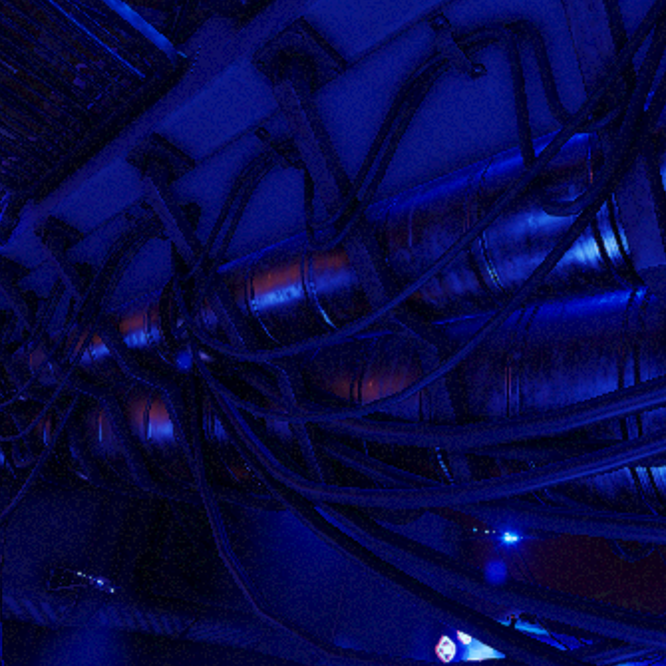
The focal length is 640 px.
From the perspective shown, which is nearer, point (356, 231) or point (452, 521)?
point (356, 231)

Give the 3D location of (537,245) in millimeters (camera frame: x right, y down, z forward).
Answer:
(1018, -403, 3334)

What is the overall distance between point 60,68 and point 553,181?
93.8m

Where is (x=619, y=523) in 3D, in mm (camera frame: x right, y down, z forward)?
(1524, 1026, 3289)

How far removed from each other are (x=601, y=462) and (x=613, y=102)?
156 centimetres

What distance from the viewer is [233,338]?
5.00m

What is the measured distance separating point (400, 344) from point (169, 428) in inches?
135

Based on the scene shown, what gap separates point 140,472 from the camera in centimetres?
783

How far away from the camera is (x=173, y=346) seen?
19.2ft

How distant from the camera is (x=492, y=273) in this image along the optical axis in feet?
11.7

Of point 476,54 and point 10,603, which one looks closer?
point 476,54

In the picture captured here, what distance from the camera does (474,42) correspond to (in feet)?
11.4

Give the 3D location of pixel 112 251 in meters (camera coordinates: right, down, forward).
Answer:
(-2.04, -0.70, 6.06)

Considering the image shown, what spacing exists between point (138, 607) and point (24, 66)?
15.2 meters

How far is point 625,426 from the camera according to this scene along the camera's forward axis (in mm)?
3613

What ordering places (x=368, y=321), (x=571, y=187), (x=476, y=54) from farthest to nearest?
1. (x=476, y=54)
2. (x=571, y=187)
3. (x=368, y=321)

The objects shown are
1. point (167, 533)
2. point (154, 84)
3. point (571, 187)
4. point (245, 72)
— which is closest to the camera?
point (571, 187)

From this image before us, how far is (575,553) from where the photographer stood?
21.3 m

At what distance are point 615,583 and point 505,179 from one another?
67.4 ft

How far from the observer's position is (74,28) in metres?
4.41

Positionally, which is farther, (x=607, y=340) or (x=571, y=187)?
(x=607, y=340)

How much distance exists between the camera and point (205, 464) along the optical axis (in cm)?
618

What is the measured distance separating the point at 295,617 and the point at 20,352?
45.9 feet
